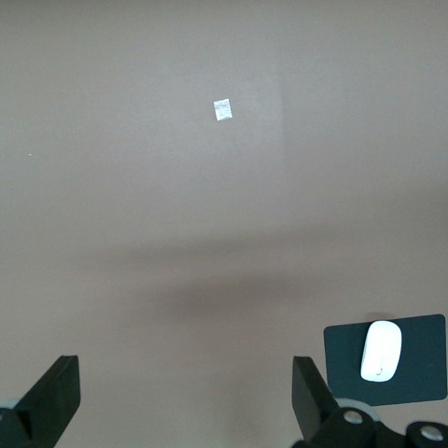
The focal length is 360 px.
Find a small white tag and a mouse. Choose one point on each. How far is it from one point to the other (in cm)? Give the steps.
Small white tag: at (221, 106), depth: about 56.7 cm
Mouse: at (381, 355), depth: about 62.2 cm
Difference across the image: about 49.6 cm
Depth difference = 62.2 - 56.7 = 5.5 cm
Distance = sqrt(difference across the image^2 + depth difference^2) = sqrt(49.6^2 + 5.5^2) = 49.9 cm
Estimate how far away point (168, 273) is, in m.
0.62
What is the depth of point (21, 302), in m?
0.64
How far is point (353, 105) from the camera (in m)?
0.56
